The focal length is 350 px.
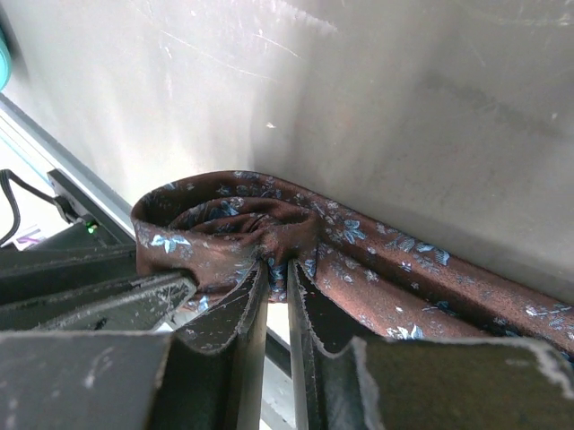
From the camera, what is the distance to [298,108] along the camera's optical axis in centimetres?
12.4

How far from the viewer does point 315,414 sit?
6.1 centimetres

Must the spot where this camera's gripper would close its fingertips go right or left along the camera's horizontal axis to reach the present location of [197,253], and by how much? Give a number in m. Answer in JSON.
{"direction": "left", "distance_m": 0.030}

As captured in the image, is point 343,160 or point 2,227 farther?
point 2,227

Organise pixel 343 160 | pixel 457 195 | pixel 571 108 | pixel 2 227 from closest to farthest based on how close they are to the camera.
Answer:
pixel 571 108
pixel 457 195
pixel 343 160
pixel 2 227

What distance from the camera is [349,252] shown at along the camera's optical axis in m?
0.137

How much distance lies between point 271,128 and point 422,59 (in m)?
0.063

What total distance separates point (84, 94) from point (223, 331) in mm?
227

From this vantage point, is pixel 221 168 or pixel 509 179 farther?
pixel 221 168

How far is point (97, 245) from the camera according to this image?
32.9 centimetres

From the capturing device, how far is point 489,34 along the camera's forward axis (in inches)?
3.08

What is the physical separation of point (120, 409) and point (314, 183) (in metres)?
0.115

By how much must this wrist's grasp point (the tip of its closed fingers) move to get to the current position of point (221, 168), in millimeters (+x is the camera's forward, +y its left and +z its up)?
(25, 29, 44)

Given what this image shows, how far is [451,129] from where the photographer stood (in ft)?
0.307

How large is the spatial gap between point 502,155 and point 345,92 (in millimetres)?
48

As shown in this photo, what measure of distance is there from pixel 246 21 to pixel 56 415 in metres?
0.123

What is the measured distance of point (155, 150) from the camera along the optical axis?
0.209m

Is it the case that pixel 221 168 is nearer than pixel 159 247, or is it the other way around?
pixel 159 247

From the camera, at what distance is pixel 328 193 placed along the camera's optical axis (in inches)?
5.32

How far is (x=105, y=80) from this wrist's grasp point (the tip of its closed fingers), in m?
0.154

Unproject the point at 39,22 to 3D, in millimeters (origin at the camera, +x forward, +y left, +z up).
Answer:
(221, 157, 124)

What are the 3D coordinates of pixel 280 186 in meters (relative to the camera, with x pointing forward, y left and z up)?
(0.146, 0.003, 0.013)

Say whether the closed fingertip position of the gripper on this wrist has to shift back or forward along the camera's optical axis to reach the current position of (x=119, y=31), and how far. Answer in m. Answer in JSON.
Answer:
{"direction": "forward", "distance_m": 0.021}

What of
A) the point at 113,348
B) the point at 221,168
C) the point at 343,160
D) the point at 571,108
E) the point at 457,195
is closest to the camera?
the point at 113,348

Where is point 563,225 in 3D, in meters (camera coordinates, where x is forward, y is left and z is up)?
(0.088, -0.070, -0.002)

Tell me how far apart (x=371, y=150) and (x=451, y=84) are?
3.1 cm

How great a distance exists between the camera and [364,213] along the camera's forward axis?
0.423 feet
